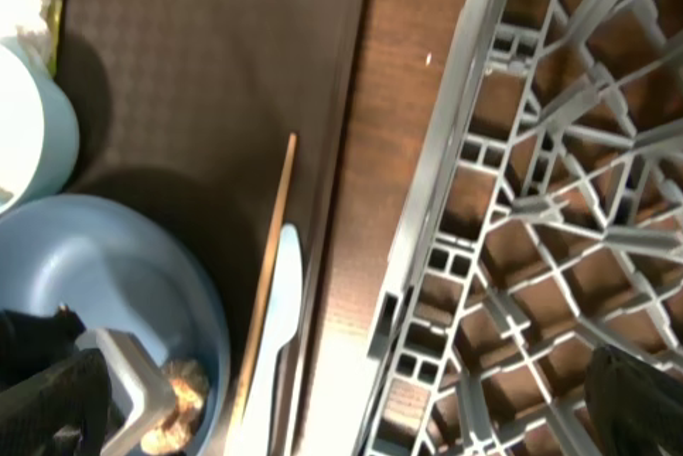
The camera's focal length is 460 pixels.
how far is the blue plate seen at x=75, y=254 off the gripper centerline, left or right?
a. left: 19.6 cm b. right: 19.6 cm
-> a. left: 19.6 cm
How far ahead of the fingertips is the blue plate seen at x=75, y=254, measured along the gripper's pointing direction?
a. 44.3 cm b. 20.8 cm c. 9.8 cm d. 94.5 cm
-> b. 20.8 cm
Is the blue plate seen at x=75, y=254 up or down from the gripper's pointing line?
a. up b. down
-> b. down
